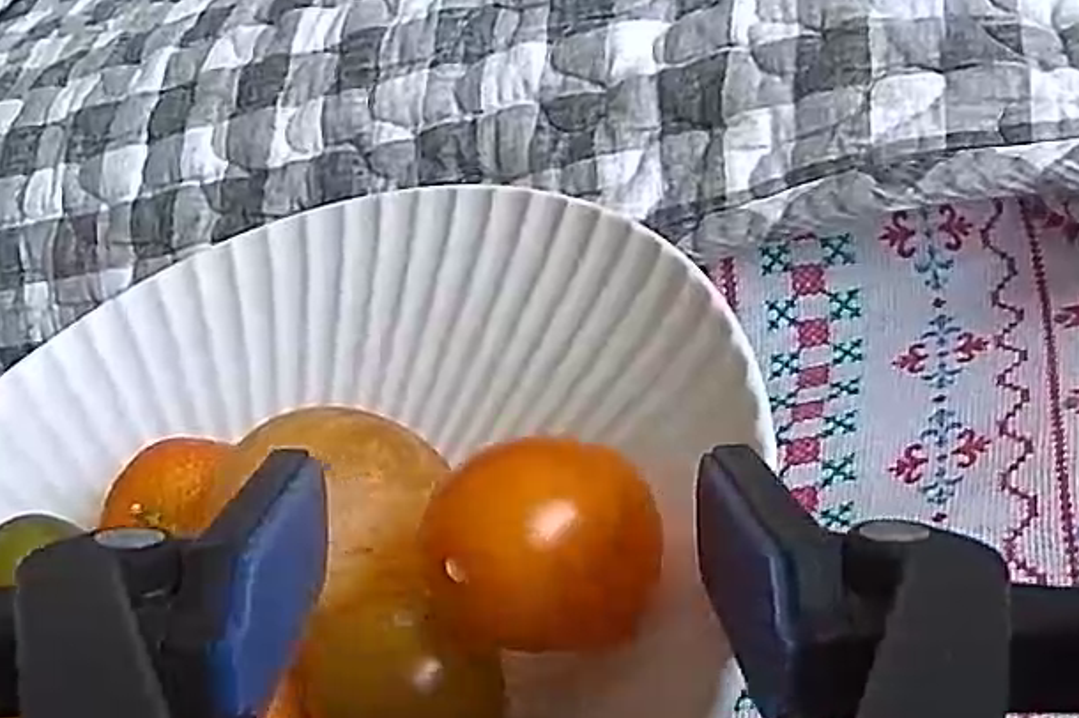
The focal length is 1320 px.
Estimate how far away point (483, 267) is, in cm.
25.9
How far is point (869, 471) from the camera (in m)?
0.217
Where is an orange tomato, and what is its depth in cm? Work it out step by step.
Position in the image: (545, 531)
Opposite edges: (423, 543), (660, 543)
Size in pixels = 660 - 423 = 237 px
Physical size ~ 3.3 cm
Distance from the camera = focal length * physical size / size in pixels = 1320 * 3.3 / 237 = 18.4 cm
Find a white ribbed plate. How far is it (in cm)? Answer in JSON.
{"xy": [478, 315], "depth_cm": 25.3}
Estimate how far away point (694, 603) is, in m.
0.168
